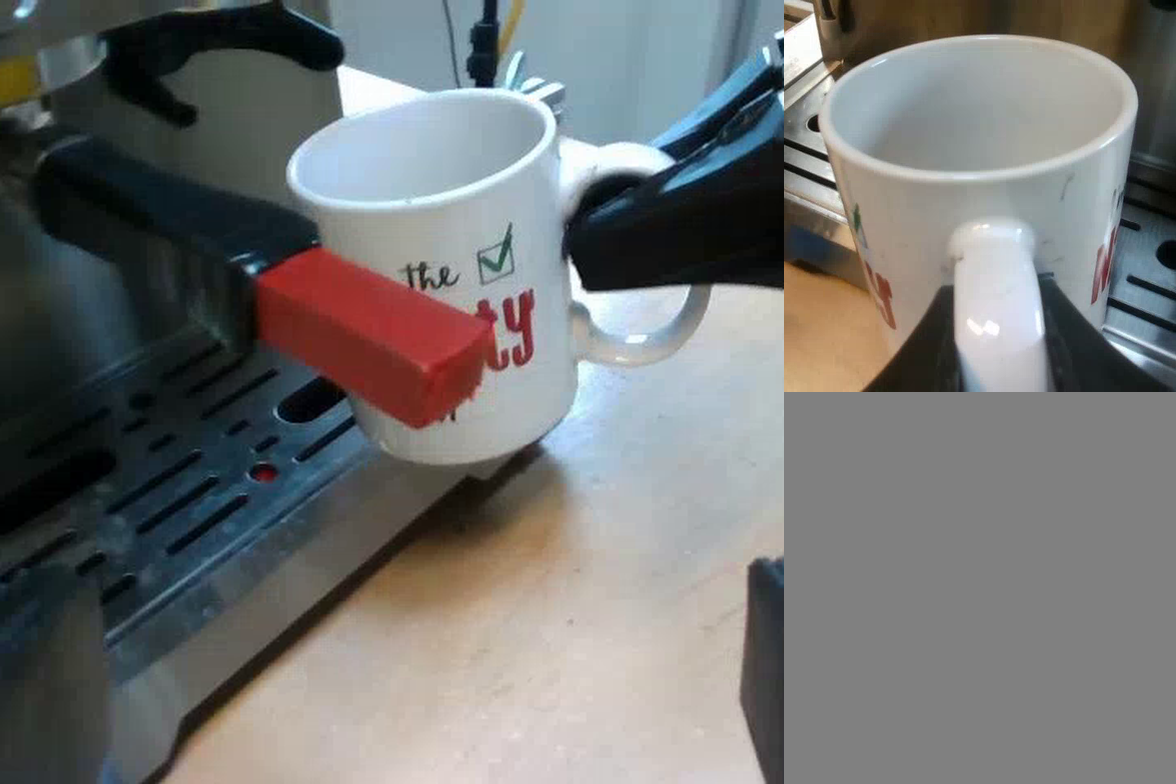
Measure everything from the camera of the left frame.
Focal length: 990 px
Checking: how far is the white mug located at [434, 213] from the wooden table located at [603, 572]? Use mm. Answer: Approx. 192 millimeters
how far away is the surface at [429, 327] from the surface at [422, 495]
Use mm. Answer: Approx. 206 millimeters
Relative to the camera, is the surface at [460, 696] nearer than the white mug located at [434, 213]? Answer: No
